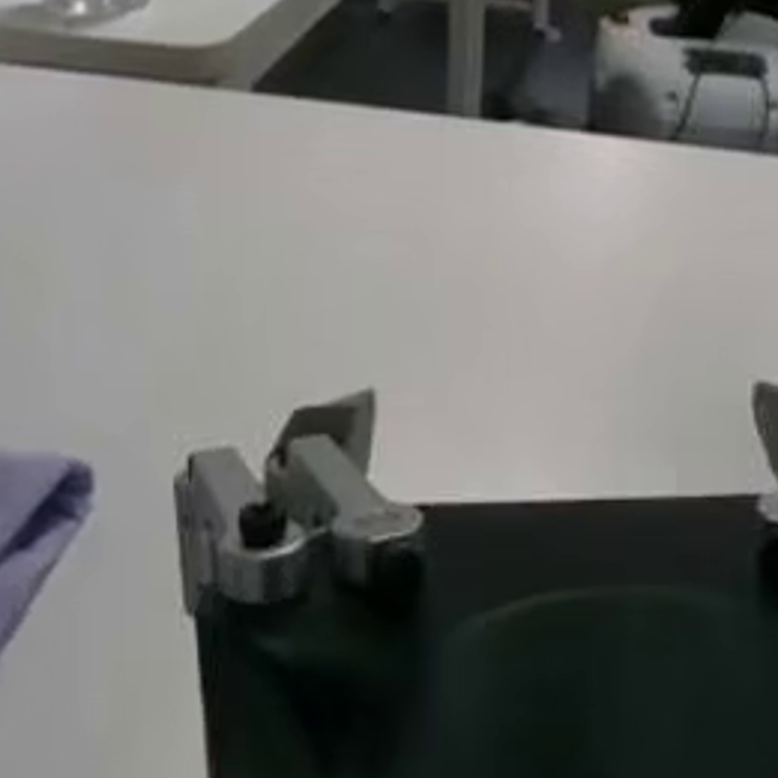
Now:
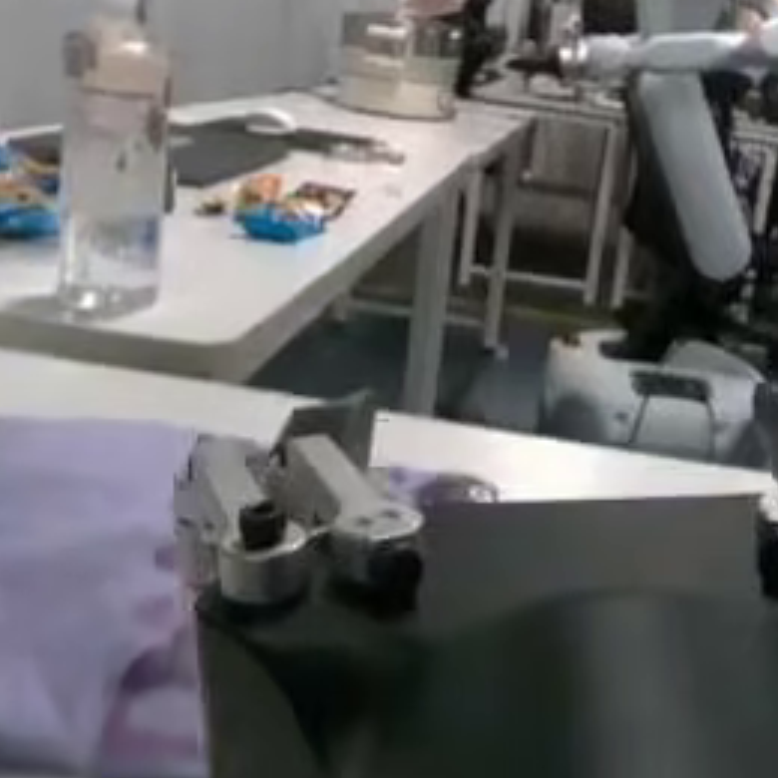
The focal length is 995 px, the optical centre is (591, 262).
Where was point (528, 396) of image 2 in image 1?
[579, 79]
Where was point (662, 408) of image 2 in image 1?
[715, 87]
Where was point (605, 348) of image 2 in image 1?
[656, 26]
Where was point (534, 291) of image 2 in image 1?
out of view
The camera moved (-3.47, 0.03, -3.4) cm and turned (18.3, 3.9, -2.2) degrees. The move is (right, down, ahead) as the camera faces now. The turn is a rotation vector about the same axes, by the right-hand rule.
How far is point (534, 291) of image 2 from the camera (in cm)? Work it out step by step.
Same point in image 1: out of view, so can't triangulate
Depth: about 390.5 cm
